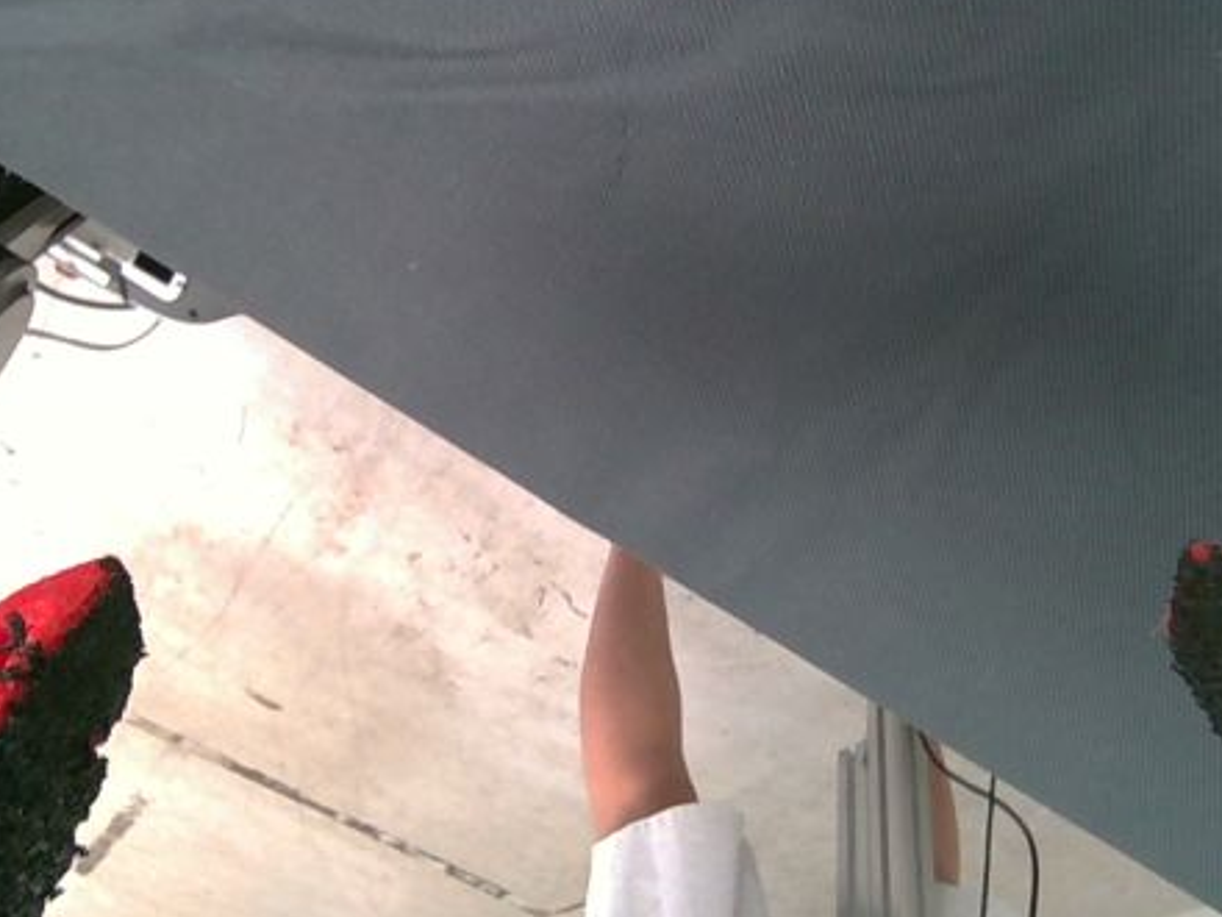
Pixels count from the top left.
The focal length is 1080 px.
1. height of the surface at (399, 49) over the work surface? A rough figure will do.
Its height is 0 mm.
